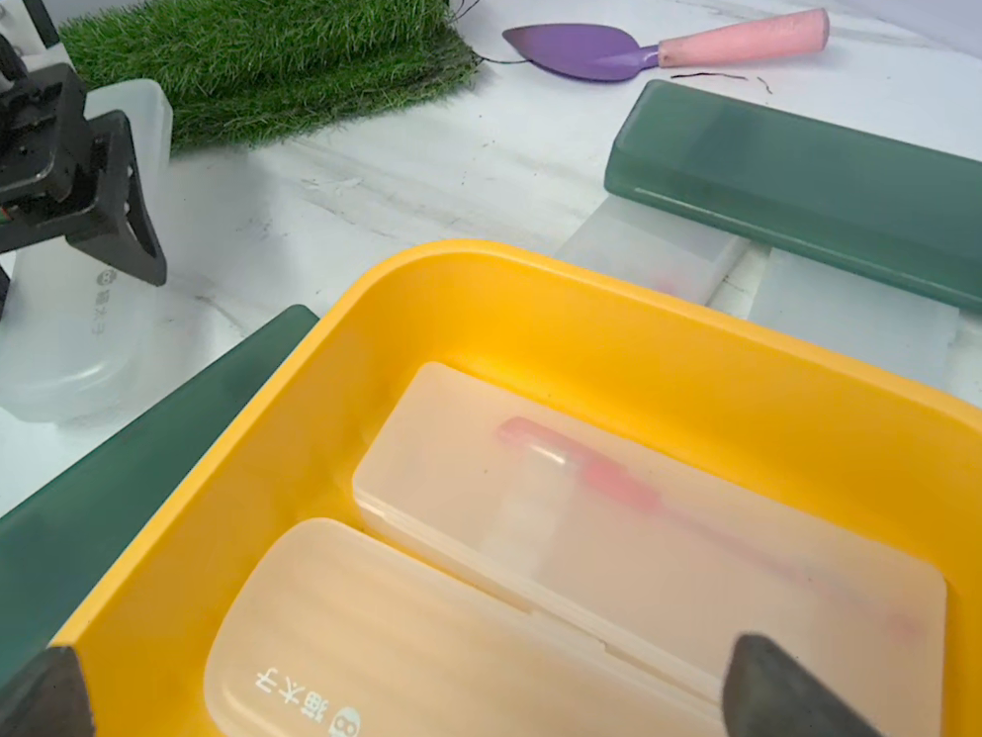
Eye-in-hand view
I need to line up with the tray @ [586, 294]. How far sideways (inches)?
2.9 in to the right
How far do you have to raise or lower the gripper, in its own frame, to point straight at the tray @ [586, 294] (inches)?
1.0 in down
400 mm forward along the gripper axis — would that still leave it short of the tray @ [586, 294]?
no
